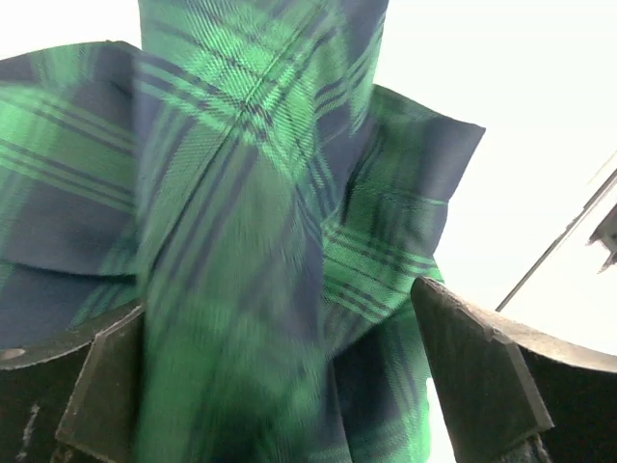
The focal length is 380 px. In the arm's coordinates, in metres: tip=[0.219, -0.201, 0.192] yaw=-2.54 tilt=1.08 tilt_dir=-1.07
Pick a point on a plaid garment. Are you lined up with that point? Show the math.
Plaid garment: at (226, 176)
Going straight down, the gripper lands at: (265, 299)
Gap right in the image ≈ -0.032 m
Gap up in the image ≈ 0.024 m
Image right, in the arm's axes = (cos(yaw), sin(yaw)) = (cos(-2.54), sin(-2.54)) = (-0.824, -0.566)
Image up, in the arm's axes = (-sin(yaw), cos(yaw)) = (0.566, -0.824)
Move = gap right × image right + gap up × image up = -0.032 × (-0.824, -0.566) + 0.024 × (0.566, -0.824) = (0.040, -0.002) m
Target = tip + move = (0.219, -0.201) + (0.040, -0.002) = (0.259, -0.203) m
Length of the move = √(0.040² + (-0.002)²) = 0.040 m
Lined up (within 0.02 m)? 0.040 ≥ 0.02, so no
